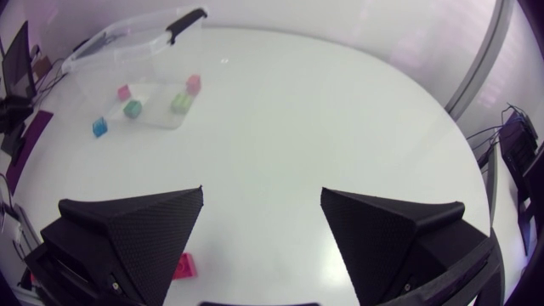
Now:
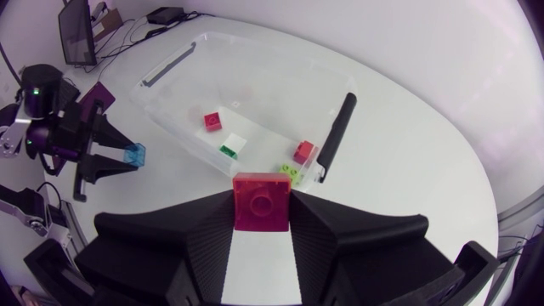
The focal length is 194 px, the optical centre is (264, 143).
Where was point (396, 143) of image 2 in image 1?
[285, 65]
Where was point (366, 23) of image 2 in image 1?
out of view
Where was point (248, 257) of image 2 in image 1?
[156, 176]
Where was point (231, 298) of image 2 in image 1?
hidden
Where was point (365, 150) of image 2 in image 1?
[252, 75]
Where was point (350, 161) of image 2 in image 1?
[239, 84]
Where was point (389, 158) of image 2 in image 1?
[279, 75]
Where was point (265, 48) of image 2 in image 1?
[149, 17]
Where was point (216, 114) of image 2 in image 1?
[126, 86]
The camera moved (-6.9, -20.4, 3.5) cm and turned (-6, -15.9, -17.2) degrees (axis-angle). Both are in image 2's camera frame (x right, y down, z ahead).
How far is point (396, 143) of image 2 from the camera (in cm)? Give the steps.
Match in image 1: (285, 65)
Lens distortion: too large to triangulate
Estimated depth ≈ 37.9 cm
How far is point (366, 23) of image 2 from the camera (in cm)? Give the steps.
Match in image 1: out of view, so can't triangulate
Estimated depth ≈ 43.0 cm
